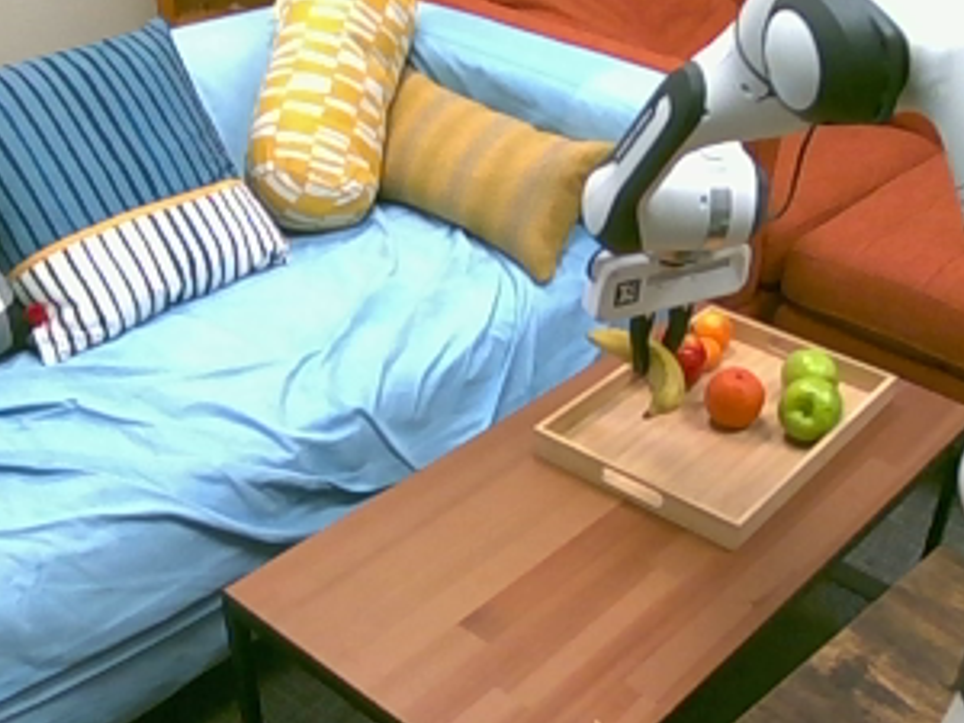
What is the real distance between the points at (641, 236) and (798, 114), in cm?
21.6
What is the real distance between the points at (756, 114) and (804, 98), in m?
0.044
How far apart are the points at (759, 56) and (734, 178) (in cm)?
21.5
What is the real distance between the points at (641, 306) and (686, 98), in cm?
36.2
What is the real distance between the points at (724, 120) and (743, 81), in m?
0.037
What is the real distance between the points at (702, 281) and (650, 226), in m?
0.235
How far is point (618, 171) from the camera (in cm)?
119.0
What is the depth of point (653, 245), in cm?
122.3
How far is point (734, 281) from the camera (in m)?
1.442
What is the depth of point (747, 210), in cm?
122.2
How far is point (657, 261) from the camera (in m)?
1.373
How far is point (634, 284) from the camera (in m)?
1.383
